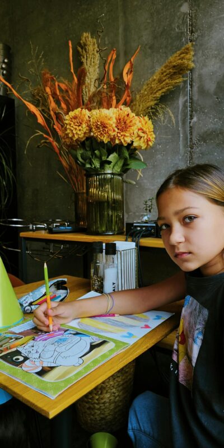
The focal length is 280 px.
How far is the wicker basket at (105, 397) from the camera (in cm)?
104.6
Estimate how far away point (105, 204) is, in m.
1.31
